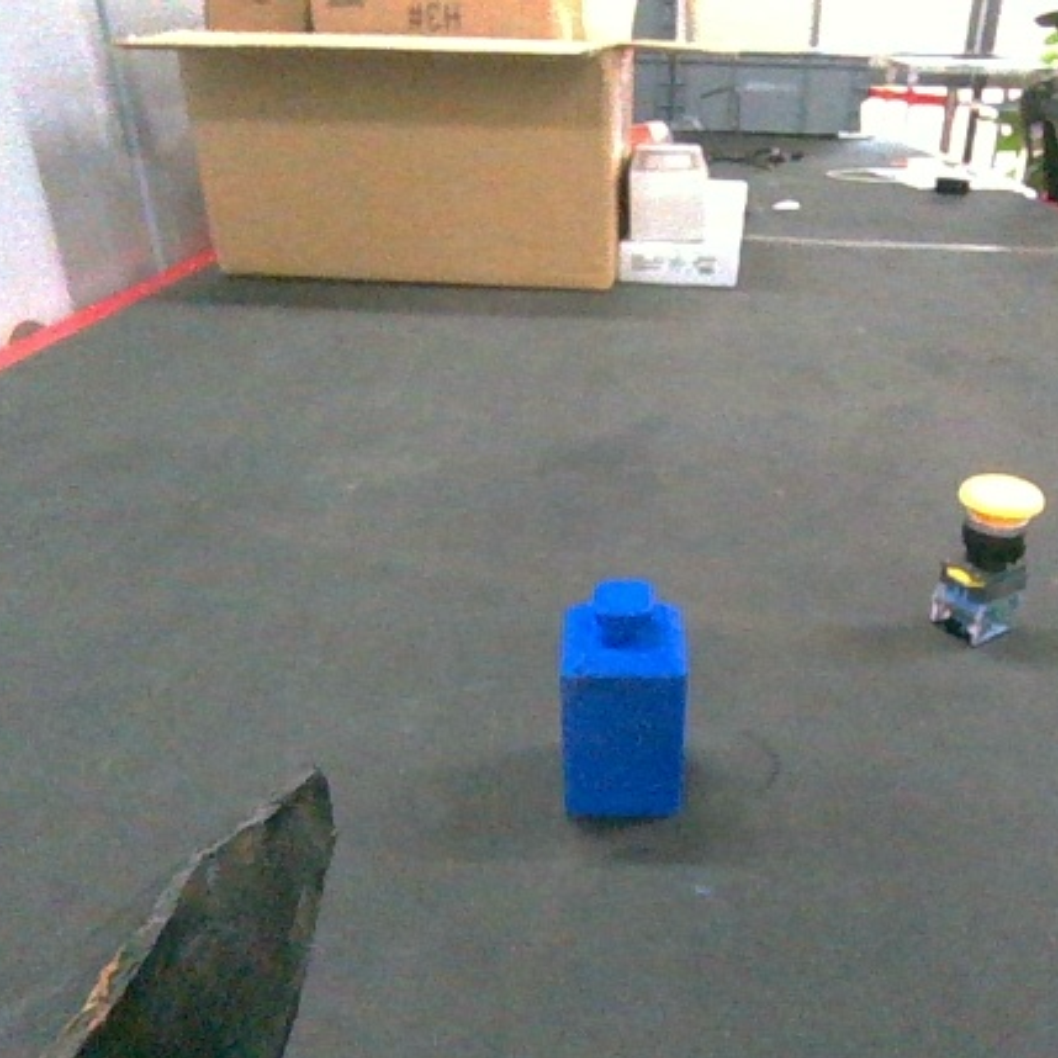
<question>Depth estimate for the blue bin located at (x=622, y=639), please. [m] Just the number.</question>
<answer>0.374</answer>
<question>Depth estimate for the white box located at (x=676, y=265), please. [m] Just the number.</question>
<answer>1.172</answer>
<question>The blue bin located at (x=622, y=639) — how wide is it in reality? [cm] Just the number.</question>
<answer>4.5</answer>
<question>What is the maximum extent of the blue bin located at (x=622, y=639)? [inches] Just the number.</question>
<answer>3.8</answer>
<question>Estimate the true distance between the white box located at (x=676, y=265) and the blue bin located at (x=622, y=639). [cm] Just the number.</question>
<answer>90.4</answer>
